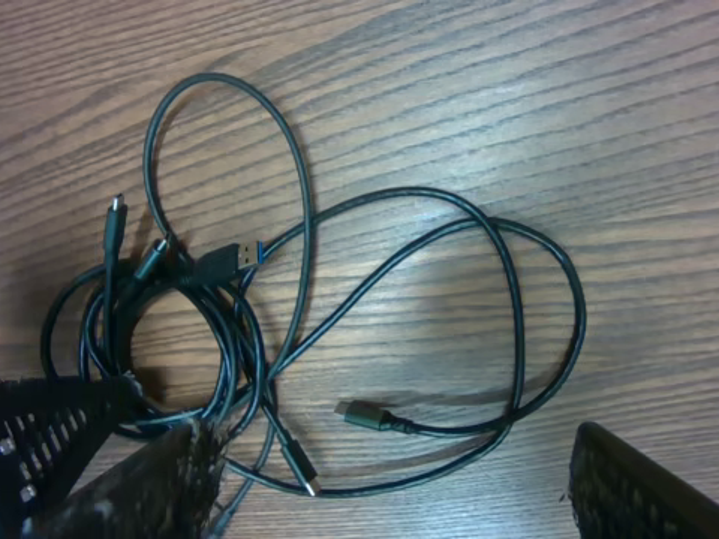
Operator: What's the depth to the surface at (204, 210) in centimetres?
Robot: 27.0
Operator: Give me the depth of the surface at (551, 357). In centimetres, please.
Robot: 23.5
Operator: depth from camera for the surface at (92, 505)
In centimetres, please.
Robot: 6.5
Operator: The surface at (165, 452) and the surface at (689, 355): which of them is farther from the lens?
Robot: surface at (689, 355)
